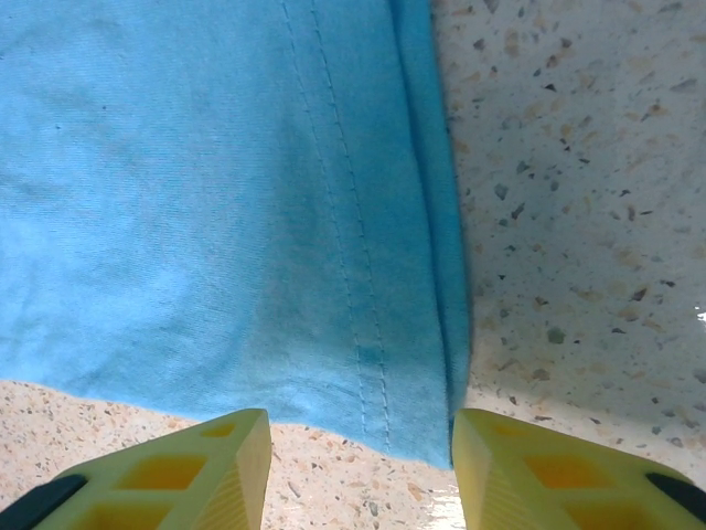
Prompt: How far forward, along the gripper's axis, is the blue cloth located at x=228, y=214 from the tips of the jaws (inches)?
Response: The blue cloth located at x=228, y=214 is 1.5in ahead.

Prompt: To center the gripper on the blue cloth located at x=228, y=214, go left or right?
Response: Easy: left.

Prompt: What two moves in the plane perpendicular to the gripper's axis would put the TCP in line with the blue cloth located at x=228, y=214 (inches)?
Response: The gripper should go 1.4in to the left and 1.4in up.

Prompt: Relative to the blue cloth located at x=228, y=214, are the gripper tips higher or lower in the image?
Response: In the image, the gripper tips appear lower than the blue cloth located at x=228, y=214.

